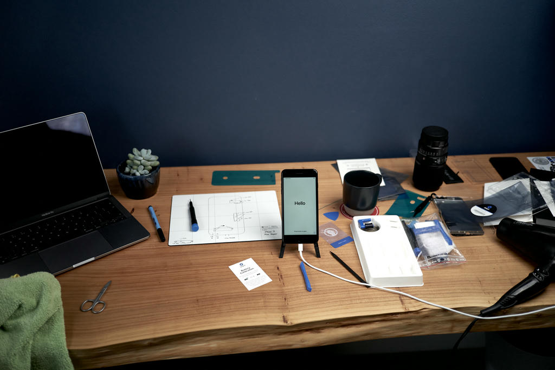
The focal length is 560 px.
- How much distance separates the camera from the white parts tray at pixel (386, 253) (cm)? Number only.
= 102.0
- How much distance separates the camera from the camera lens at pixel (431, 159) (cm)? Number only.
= 116.9
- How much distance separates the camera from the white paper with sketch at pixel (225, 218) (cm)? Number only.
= 113.4
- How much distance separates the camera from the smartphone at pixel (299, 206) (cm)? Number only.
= 101.6
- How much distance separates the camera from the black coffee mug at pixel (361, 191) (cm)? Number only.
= 109.4
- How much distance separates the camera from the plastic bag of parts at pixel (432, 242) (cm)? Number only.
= 105.6
